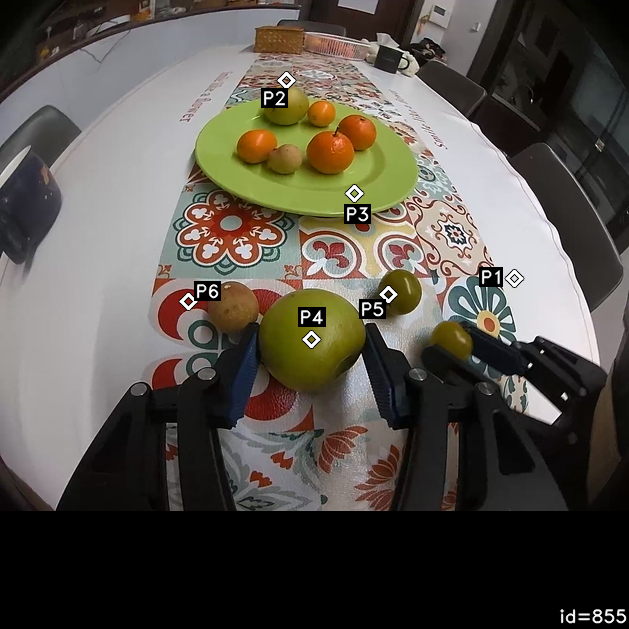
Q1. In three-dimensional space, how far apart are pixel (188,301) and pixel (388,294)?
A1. Roughly 120 millimetres in a straight line.

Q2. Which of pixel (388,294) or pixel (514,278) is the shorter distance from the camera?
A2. Pixel (388,294) is in front.

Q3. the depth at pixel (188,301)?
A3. Approximately 133 millimetres.

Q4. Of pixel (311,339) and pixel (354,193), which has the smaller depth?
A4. Pixel (311,339) is closest.

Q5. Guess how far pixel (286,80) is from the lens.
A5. The camera is 360 millimetres from pixel (286,80).

